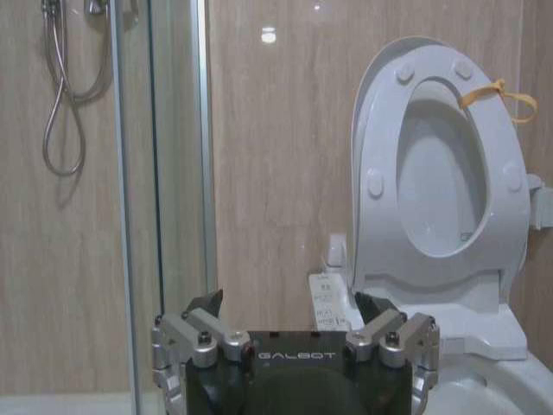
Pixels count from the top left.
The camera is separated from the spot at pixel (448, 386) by 0.600m.
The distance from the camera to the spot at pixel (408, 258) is 0.613m.
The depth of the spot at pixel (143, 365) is 0.538m.
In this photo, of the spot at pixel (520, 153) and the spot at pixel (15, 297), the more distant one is the spot at pixel (15, 297).
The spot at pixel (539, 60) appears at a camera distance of 0.908m.
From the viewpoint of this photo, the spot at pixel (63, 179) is 0.951m away.
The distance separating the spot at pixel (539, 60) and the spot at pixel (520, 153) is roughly 0.538m.
